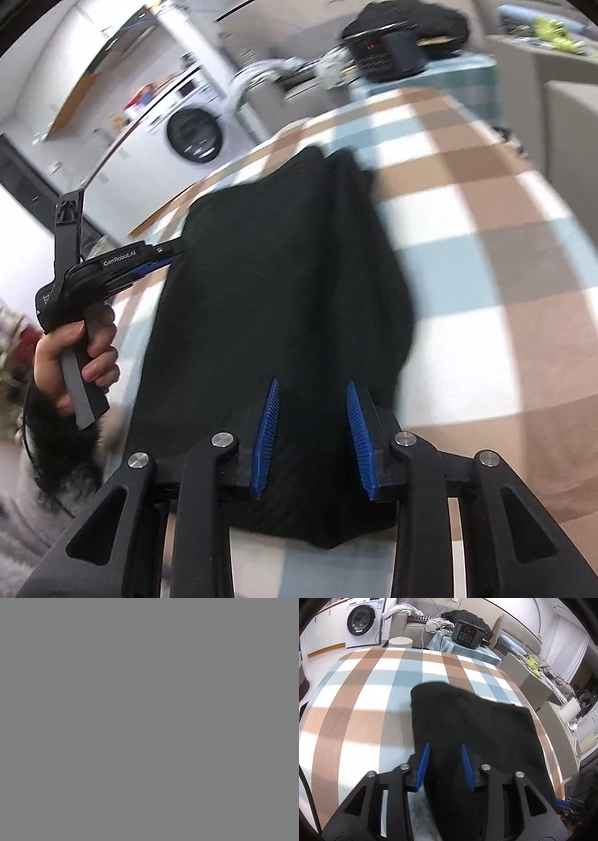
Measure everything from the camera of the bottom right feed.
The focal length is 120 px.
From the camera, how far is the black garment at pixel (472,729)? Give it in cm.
approx. 16.7 cm

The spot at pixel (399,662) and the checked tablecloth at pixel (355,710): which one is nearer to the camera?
the checked tablecloth at pixel (355,710)

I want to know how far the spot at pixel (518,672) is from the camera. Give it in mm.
approx. 725 mm

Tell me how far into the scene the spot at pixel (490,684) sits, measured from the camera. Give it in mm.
approx. 349 mm

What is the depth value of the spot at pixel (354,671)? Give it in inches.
approx. 8.5 in

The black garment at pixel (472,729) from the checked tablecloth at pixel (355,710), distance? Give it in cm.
approx. 20.3 cm

